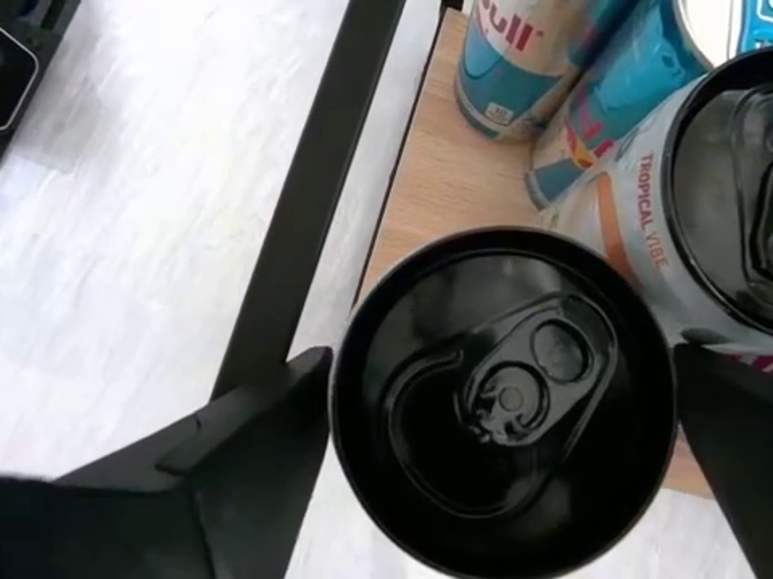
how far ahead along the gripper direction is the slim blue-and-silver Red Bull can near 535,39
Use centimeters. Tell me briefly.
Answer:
9 cm forward.
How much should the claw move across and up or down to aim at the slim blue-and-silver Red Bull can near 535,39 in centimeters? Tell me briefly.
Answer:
Approximately 2 cm to the right and 7 cm up.
